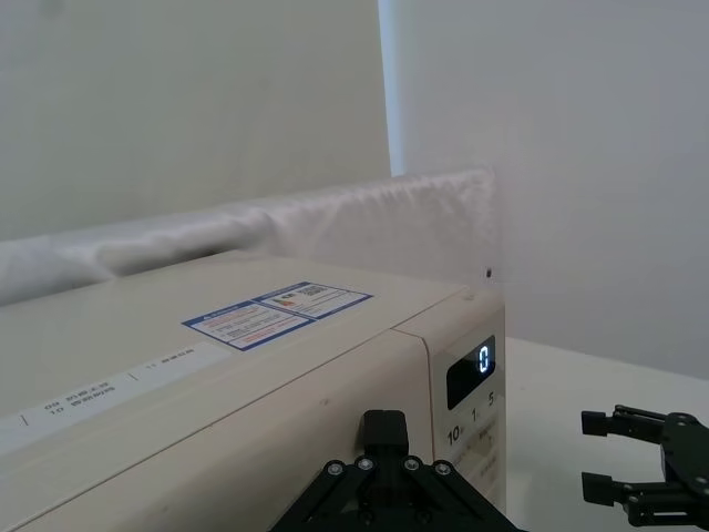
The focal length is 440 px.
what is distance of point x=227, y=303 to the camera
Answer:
Approx. 10.9 inches.
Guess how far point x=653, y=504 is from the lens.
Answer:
Approx. 10.3 inches.
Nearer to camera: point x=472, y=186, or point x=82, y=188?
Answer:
Point x=82, y=188.
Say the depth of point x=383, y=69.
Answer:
Approx. 34.3 inches.
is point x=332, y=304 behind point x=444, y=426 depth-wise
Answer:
Yes.
